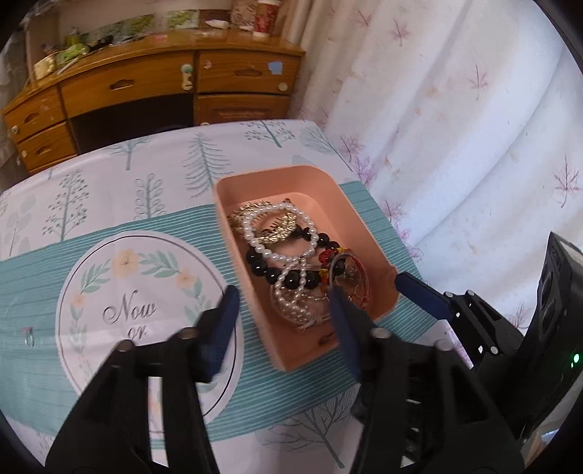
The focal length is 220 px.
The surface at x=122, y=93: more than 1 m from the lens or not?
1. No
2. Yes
1. No
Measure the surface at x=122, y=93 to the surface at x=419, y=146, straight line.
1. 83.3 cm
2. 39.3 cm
1. 83.3 cm
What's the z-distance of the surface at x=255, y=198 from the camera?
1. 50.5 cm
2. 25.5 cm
2. 25.5 cm
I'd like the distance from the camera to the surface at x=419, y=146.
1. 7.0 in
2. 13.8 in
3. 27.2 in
2. 13.8 in
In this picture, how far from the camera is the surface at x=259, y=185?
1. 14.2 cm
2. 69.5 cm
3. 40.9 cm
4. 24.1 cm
4. 24.1 cm
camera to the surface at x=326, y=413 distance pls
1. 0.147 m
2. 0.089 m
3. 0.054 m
1. 0.147 m
